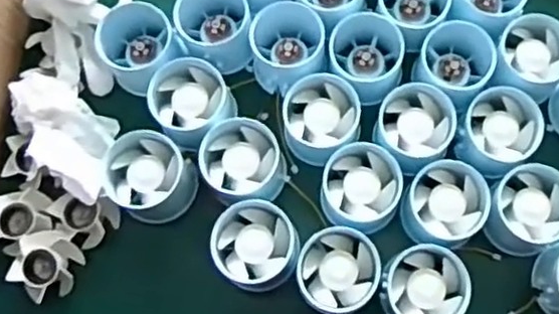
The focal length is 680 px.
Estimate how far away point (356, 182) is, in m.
0.44
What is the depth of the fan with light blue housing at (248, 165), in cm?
46.9
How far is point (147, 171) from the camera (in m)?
0.44
